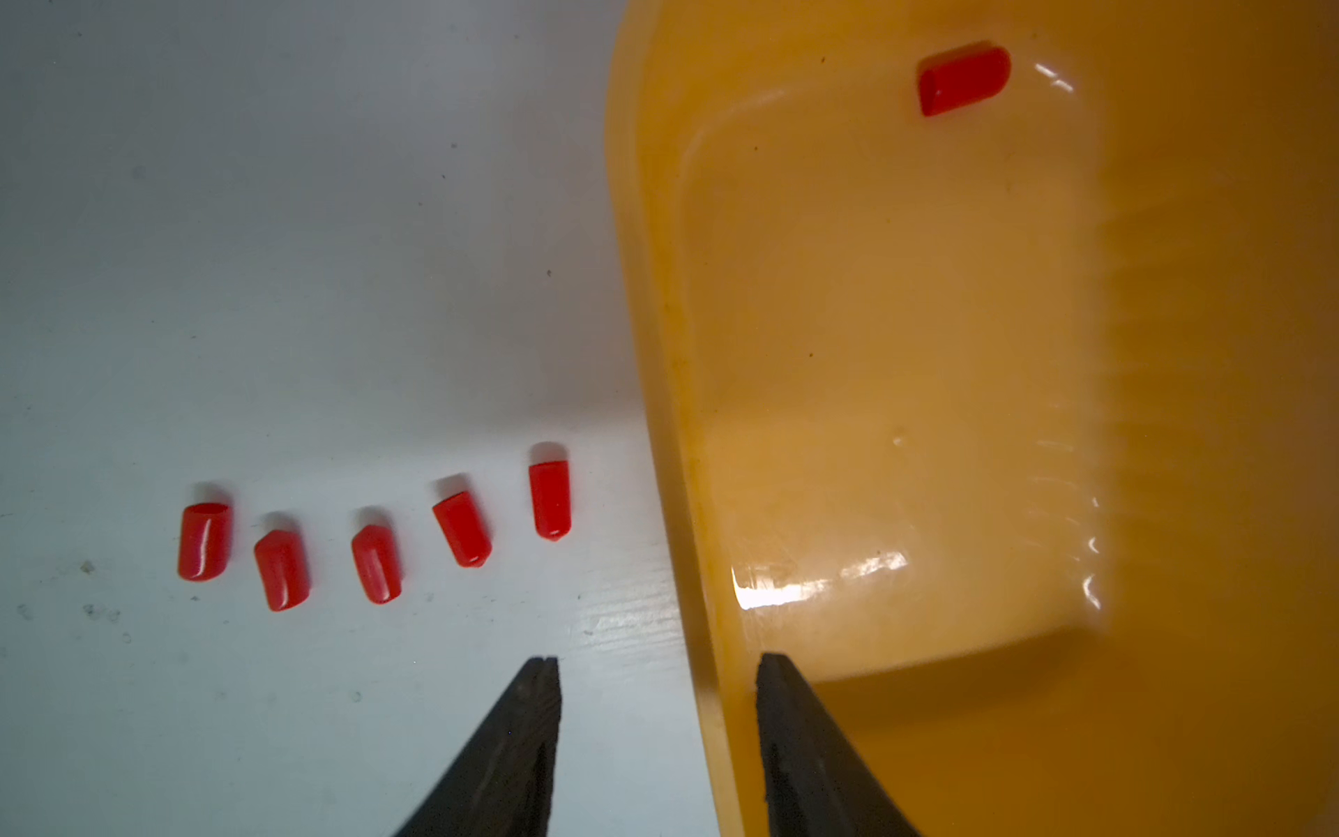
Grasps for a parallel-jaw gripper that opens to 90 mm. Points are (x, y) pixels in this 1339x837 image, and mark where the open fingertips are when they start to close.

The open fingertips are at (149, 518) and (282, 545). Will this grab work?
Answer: No

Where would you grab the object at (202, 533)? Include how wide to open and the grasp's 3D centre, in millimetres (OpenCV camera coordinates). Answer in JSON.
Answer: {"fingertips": [[190, 630], [241, 435]], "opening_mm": 69, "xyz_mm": [-150, 38, 157]}

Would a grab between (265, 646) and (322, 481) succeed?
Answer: Yes

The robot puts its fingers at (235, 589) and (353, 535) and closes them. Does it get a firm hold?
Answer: No

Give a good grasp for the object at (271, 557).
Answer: [[278, 466], [304, 656]]

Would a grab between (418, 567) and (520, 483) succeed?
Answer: No

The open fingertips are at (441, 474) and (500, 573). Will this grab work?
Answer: Yes

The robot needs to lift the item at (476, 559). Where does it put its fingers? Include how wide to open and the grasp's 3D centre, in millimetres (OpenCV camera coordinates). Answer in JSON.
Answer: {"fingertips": [[430, 422], [504, 621]], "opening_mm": 69, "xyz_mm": [-65, 36, 159]}

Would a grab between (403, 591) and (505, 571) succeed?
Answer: No

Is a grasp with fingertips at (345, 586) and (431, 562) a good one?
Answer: Yes

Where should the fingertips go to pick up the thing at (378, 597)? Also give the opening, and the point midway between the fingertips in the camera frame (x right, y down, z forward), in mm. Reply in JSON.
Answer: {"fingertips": [[337, 571], [428, 545]], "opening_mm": 33, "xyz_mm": [-95, 46, 160]}

